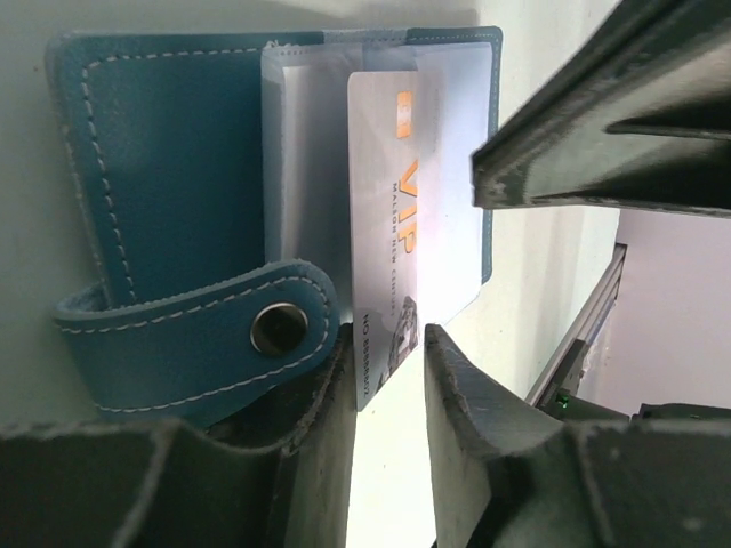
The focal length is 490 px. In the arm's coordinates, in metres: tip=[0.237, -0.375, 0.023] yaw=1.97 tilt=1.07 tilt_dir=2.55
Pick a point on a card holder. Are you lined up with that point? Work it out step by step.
Card holder: at (155, 94)
Spot straight below the gripper: (390, 334)
Gap right in the picture ≈ -0.058 m
Gap up in the picture ≈ 0.070 m
Picture right, in the arm's axes = (cos(yaw), sin(yaw)) = (cos(1.97), sin(1.97)) = (-0.389, 0.921)
Picture up, in the arm's axes = (-sin(yaw), cos(yaw)) = (-0.921, -0.389)
Move = gap right * picture right + gap up * picture up = -0.058 * (-0.389, 0.921) + 0.070 * (-0.921, -0.389) = (-0.042, -0.081) m
Target = tip + move = (0.237, -0.375) + (-0.042, -0.081) = (0.195, -0.456) m
Distance to move = sqrt((-0.042)^2 + (-0.081)^2) = 0.091 m
Lined up (within 0.02 m)? 0.091 >= 0.02, so no
